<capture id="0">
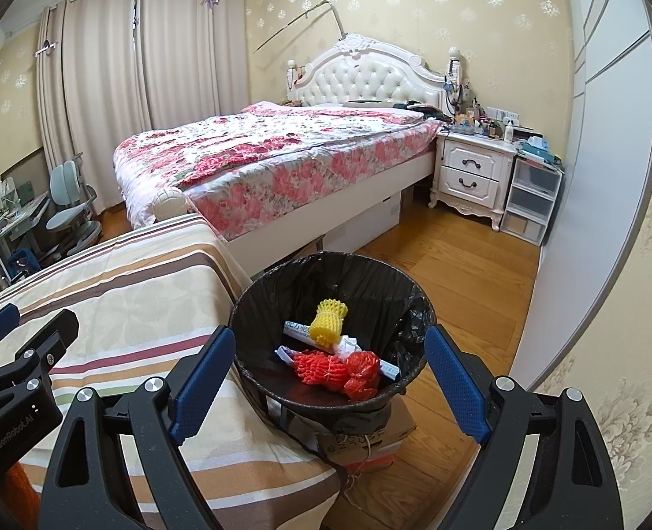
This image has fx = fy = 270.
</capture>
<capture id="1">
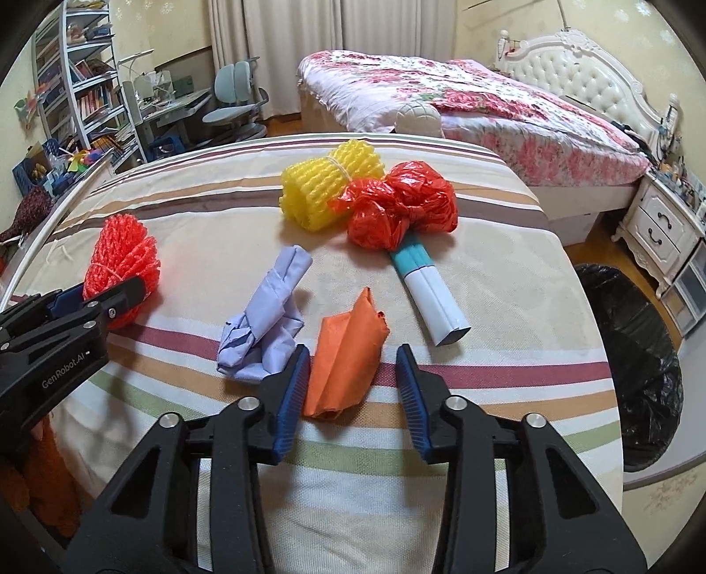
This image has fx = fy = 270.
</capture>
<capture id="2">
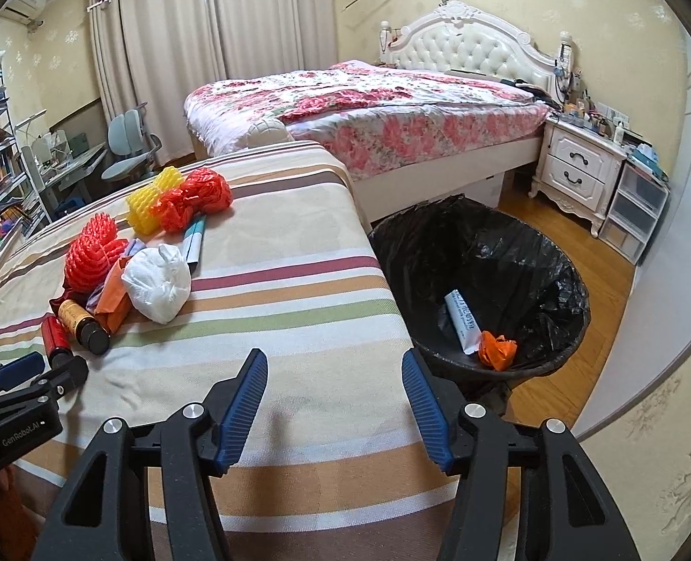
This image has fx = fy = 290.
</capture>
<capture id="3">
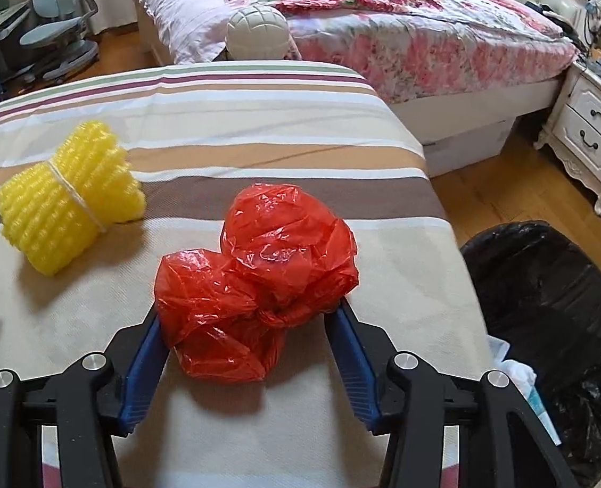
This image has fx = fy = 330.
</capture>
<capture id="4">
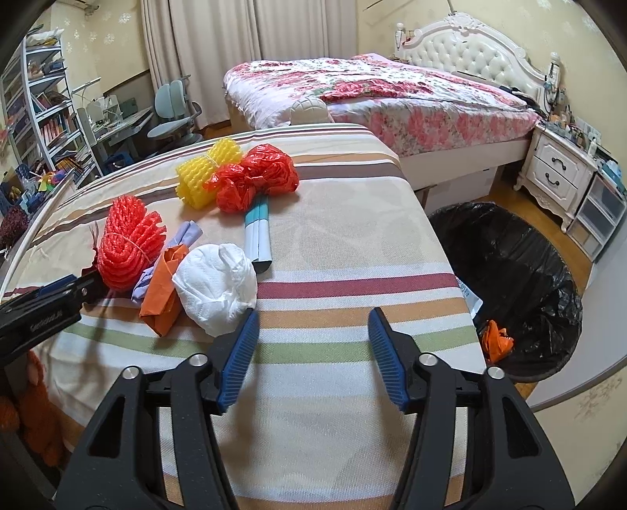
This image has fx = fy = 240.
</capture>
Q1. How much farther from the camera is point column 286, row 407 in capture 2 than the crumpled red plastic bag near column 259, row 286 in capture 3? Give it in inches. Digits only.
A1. 1.2

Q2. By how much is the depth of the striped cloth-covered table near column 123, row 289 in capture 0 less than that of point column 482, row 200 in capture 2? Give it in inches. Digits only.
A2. 39.9

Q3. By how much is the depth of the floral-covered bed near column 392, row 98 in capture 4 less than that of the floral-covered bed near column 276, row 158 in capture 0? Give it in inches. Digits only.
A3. 9.1

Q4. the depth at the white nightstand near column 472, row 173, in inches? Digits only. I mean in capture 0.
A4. 57.3

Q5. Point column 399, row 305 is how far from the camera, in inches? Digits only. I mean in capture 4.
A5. 5.4

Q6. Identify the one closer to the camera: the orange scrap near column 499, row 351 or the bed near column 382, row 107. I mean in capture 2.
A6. orange scrap

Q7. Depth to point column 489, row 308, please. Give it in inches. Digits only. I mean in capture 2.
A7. 14.6

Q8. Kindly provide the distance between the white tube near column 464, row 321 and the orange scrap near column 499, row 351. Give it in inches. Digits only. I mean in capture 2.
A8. 2.9

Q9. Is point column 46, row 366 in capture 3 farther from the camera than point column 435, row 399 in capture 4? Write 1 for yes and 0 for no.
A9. 1

